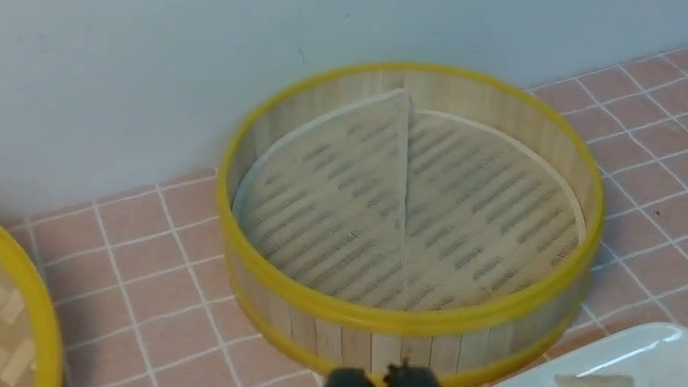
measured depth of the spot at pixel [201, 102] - 645 mm
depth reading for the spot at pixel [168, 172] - 674 mm
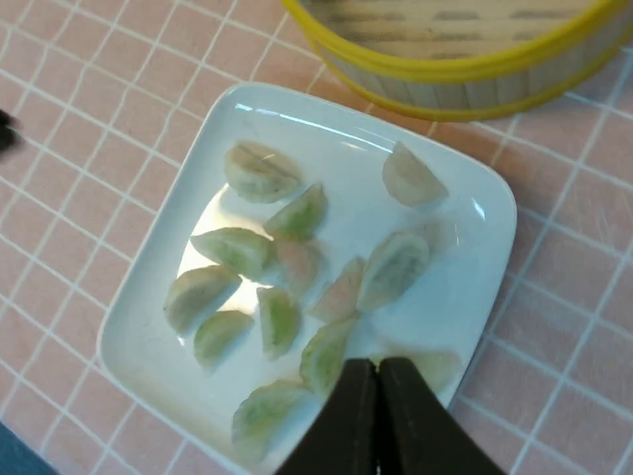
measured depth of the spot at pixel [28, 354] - 475 mm
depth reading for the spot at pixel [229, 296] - 420 mm
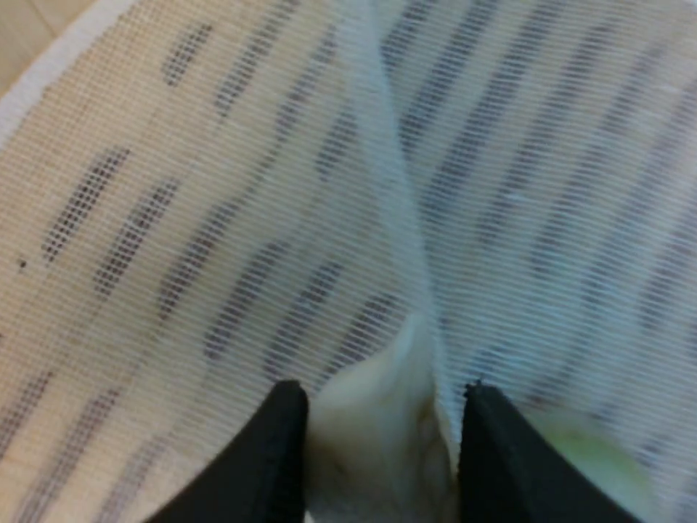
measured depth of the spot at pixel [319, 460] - 98 mm
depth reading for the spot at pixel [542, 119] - 161 mm
